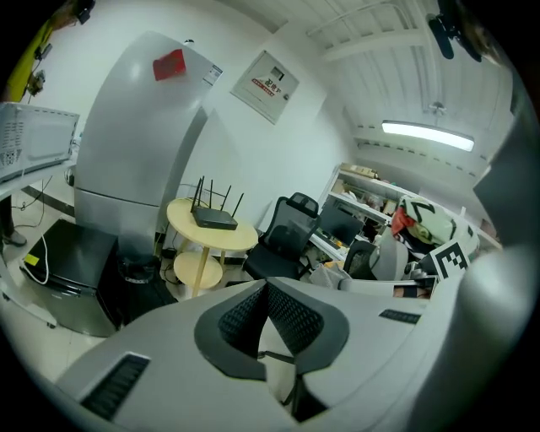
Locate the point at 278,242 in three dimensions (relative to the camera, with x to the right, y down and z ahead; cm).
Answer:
(10.1, 31.4, 134.6)

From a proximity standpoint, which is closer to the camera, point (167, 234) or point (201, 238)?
point (201, 238)

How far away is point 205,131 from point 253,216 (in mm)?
929

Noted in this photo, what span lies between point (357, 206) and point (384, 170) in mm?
1336

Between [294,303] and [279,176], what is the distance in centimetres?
136.4

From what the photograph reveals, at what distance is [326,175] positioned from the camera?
6.965 feet

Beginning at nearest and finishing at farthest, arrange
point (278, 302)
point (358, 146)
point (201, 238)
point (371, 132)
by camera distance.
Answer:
point (278, 302) < point (201, 238) < point (371, 132) < point (358, 146)

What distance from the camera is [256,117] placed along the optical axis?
960 millimetres

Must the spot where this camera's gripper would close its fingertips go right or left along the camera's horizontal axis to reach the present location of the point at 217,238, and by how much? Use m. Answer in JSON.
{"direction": "left", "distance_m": 0.262}

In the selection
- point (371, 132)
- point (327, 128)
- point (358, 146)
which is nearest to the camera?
point (327, 128)

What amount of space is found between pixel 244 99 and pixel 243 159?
0.53 m

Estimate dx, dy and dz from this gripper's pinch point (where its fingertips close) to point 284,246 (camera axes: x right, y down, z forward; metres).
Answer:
(0.167, 0.308, 1.233)

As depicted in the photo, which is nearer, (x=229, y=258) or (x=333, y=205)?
(x=229, y=258)

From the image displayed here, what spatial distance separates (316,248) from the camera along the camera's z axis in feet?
7.27

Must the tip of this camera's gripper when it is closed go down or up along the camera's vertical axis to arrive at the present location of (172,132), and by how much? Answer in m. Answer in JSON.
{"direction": "up", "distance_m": 0.459}

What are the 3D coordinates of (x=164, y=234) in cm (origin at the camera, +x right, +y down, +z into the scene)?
(-99.1, 20.6, 100.5)

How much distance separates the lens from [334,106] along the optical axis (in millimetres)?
1577

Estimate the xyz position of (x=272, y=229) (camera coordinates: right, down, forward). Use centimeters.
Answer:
(4.7, 17.7, 135.3)

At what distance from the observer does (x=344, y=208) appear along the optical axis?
8.268 ft

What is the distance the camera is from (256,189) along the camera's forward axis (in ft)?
4.14

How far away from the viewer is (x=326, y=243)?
1540 mm

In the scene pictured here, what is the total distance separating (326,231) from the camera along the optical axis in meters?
1.83

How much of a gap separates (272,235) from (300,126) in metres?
1.24

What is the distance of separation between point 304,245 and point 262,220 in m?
0.54

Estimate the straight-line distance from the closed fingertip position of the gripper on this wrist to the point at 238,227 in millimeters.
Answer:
773

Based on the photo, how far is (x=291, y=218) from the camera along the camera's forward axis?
4.435ft

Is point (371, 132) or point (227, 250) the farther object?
point (371, 132)
